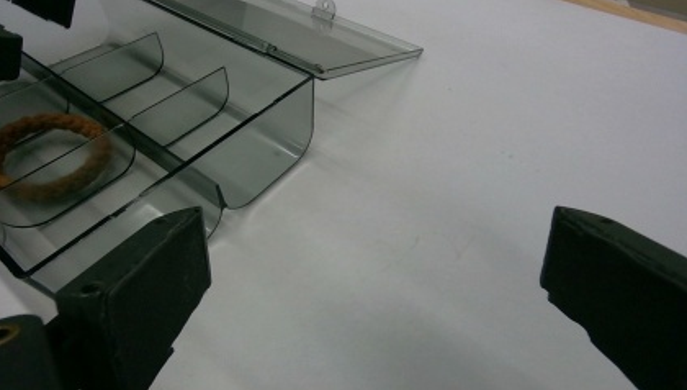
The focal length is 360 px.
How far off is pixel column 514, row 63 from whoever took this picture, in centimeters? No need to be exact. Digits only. 25
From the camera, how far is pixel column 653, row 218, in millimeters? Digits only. 169
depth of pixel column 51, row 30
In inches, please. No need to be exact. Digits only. 10
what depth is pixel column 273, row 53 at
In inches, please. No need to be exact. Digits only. 6
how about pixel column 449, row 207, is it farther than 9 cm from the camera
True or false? true
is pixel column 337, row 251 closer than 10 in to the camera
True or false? true
